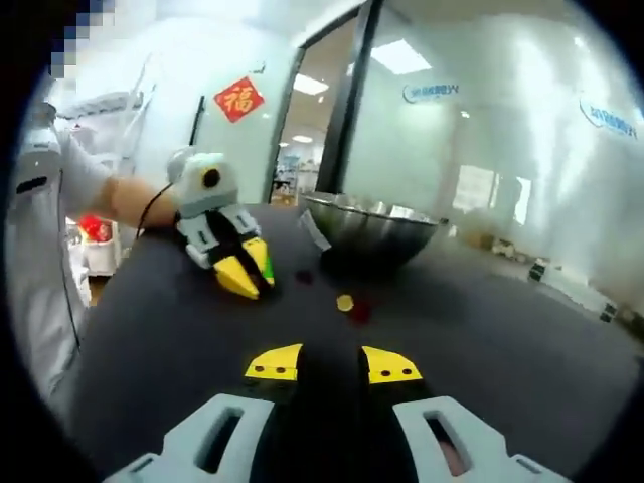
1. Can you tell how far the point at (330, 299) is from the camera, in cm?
20.4
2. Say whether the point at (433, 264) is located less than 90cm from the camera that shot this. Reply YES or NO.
YES
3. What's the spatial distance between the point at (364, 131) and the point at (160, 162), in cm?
166.8
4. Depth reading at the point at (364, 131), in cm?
81.9
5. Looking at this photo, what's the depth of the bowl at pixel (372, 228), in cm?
21.4
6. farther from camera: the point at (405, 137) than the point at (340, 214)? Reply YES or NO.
YES
